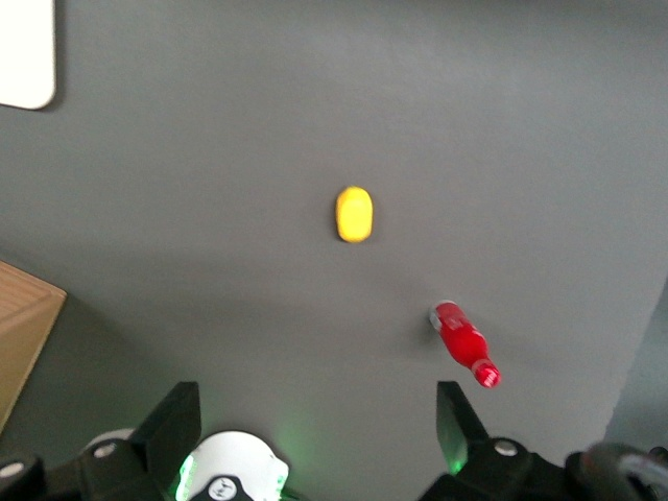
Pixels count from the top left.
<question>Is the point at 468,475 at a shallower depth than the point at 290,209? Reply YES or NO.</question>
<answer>YES.</answer>
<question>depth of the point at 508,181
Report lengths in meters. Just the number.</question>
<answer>0.610</answer>
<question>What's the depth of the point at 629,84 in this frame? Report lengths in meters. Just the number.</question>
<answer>0.583</answer>
